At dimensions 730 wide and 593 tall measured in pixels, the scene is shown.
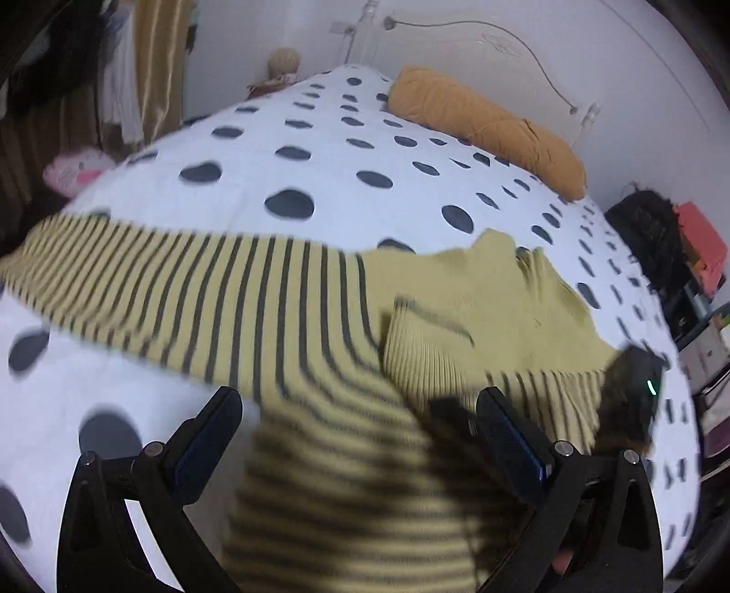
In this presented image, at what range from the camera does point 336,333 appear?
8.67 inches

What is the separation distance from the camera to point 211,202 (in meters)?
0.28

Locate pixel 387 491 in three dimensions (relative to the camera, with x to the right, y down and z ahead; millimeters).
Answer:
(19, 123, 158)

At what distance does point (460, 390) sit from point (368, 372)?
0.07 m

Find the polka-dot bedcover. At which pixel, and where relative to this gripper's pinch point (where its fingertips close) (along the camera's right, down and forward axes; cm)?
(320, 151), offset (-7.0, -31.2, 31.2)

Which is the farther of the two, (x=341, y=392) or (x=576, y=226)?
(x=576, y=226)

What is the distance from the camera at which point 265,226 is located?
28.2cm

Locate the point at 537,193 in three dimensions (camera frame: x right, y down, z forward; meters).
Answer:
(0.561, -0.360, 0.707)

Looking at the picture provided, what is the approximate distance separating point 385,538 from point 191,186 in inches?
16.37

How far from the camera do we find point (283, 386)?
0.603 ft

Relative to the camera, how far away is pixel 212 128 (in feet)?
1.34

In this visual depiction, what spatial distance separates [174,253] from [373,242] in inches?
8.42

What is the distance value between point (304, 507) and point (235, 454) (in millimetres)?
55

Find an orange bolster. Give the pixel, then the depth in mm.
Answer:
(488, 123), 758 mm

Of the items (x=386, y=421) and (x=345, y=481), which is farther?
(x=386, y=421)

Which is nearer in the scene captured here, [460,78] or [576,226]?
[576,226]

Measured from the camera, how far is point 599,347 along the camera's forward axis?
0.30 m

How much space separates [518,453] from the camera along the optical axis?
0.239ft

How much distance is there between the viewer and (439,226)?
1.236 feet
